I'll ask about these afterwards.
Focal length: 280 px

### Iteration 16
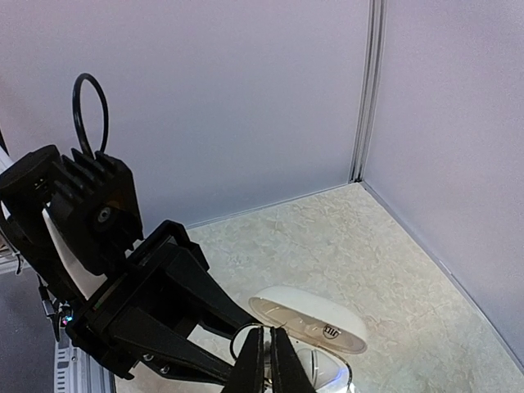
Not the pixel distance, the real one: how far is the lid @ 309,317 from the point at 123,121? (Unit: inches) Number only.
21.5
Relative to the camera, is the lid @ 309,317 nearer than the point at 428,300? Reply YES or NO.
YES.

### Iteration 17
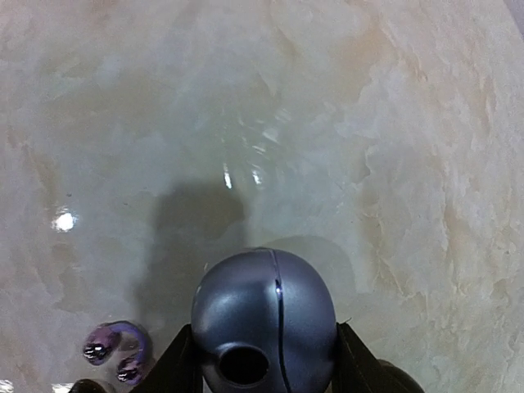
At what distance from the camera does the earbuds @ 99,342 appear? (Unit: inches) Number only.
3.5
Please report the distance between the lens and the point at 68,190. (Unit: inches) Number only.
4.0
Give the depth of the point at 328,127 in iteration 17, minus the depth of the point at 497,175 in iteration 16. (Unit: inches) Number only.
-10.2
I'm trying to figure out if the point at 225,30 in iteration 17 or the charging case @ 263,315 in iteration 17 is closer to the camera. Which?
charging case @ 263,315 in iteration 17
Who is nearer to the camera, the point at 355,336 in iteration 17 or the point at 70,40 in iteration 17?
point at 355,336 in iteration 17
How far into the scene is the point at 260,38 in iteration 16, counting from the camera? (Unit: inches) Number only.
20.1
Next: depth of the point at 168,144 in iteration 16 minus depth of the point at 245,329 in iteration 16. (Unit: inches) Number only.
18.3
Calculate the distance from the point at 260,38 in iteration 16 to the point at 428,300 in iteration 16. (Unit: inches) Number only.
25.2
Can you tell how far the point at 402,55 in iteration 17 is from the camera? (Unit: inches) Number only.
5.1
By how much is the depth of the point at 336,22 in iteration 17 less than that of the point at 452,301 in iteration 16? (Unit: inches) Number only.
13.3
